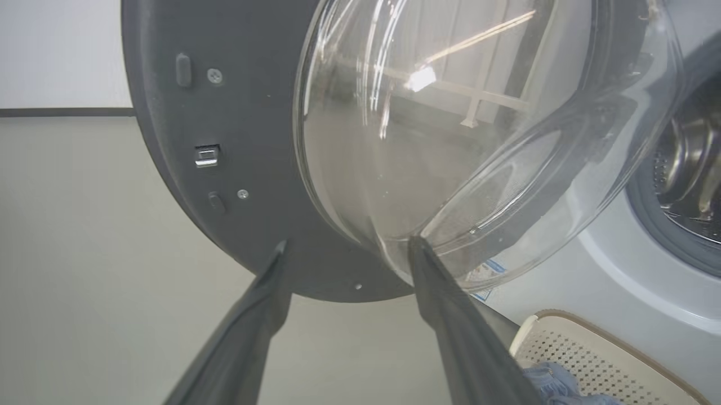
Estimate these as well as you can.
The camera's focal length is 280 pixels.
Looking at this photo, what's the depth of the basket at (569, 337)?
Maybe 487 mm.
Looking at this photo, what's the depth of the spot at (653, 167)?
Maybe 348 mm.
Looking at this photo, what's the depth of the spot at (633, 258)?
Maybe 398 mm.
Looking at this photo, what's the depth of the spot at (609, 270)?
Maybe 427 mm.
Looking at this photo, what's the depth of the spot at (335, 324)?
Maybe 554 mm.
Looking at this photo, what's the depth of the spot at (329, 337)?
Maybe 534 mm.
